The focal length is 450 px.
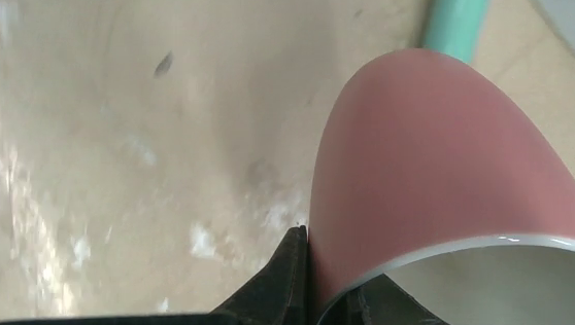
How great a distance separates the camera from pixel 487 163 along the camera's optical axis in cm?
10.0

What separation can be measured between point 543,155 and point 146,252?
238mm

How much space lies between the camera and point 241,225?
296 millimetres

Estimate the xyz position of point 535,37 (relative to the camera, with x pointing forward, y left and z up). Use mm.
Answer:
(332, -192, 97)

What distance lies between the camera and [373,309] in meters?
0.080

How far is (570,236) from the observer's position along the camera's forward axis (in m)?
0.085

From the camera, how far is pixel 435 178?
99 millimetres

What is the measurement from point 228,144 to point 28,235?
4.83 inches

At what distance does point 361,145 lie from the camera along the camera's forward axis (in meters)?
0.122

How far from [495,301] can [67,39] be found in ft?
0.800

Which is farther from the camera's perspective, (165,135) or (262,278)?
(165,135)

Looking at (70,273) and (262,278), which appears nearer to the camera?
(262,278)

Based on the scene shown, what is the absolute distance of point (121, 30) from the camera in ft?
0.847

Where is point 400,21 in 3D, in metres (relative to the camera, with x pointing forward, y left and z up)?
(0.301, -0.077, 0.096)

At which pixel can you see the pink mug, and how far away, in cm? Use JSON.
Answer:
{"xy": [447, 158], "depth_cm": 10.3}

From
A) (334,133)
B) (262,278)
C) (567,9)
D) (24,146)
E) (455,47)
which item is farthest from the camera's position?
(567,9)

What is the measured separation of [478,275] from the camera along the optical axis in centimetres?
15.0

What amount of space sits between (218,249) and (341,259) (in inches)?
8.16
